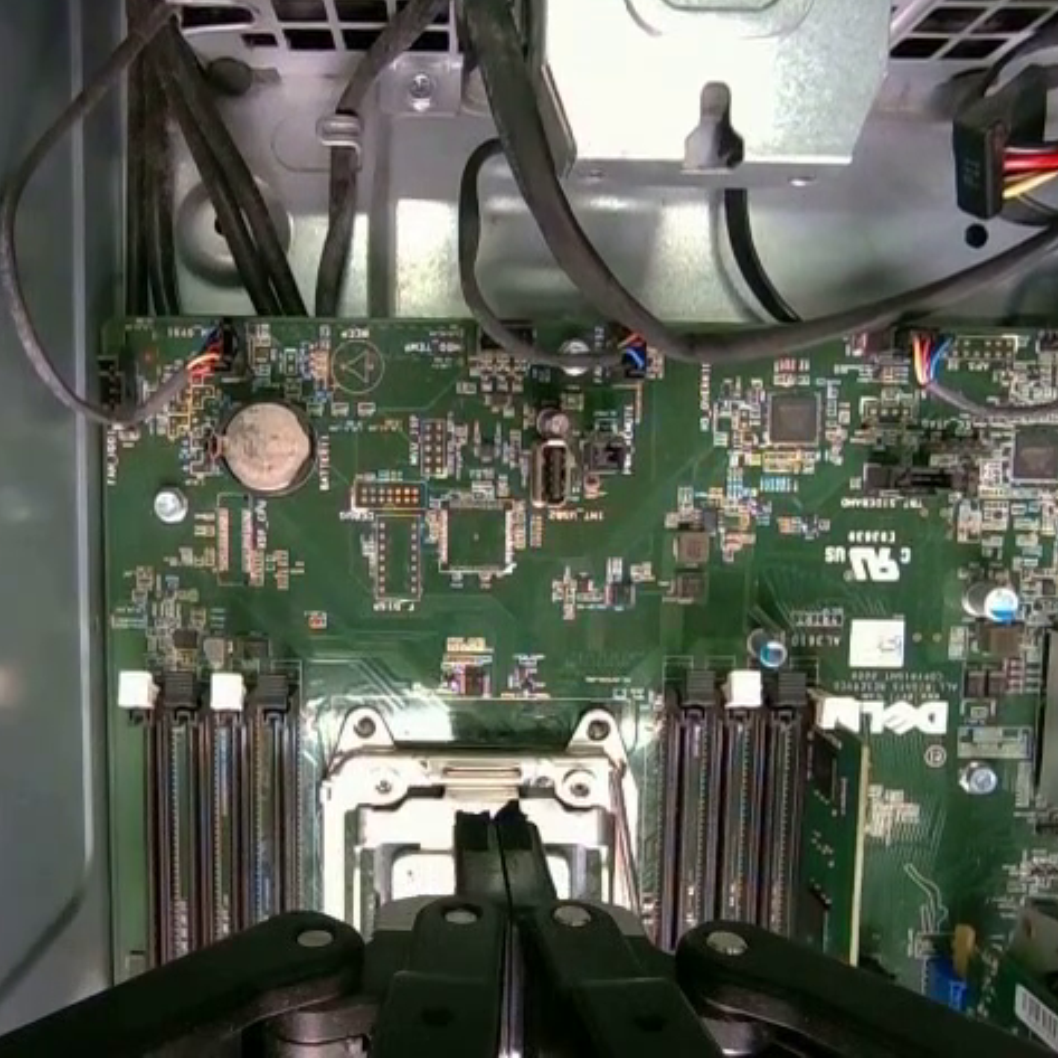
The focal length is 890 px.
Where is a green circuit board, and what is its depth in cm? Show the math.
Location: (508, 549)
Edges: (109, 641), (1043, 673)
Apparent span = sqrt((1043 - 109)**2 + (673 - 641)**2) = 935 px
Actual span ~ 22.5 cm
Distance = focal length * actual span / apparent span = 890 * 22.5 / 935 = 21.4 cm
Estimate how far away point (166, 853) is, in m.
0.21
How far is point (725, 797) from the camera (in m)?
0.21
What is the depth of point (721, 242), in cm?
21.7
